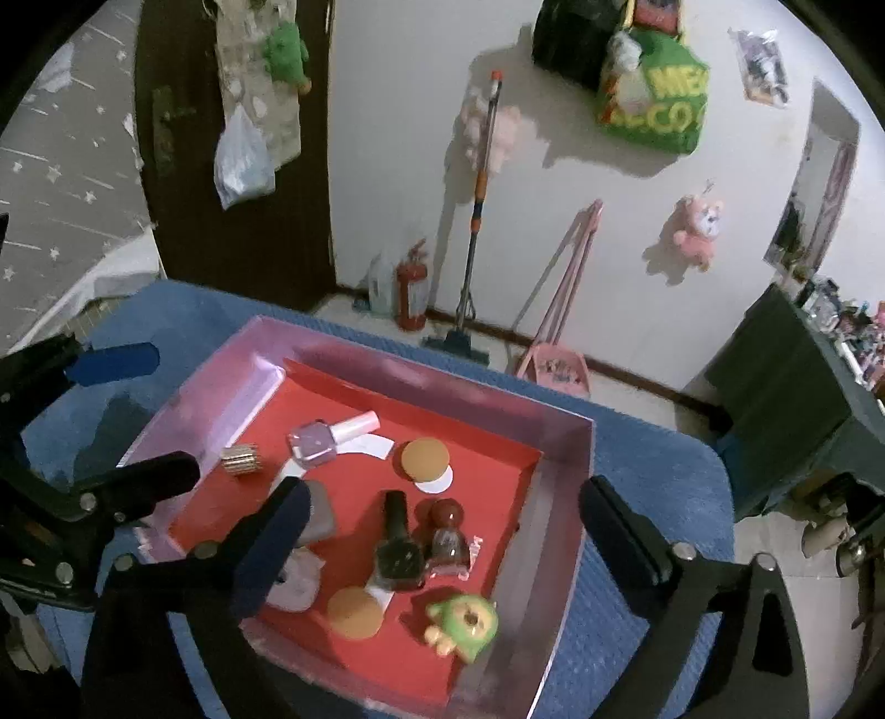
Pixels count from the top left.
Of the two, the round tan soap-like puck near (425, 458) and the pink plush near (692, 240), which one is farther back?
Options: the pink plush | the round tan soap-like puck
the pink plush
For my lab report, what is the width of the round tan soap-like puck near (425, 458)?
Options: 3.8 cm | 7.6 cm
3.8 cm
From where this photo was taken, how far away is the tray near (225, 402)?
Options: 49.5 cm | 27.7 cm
27.7 cm
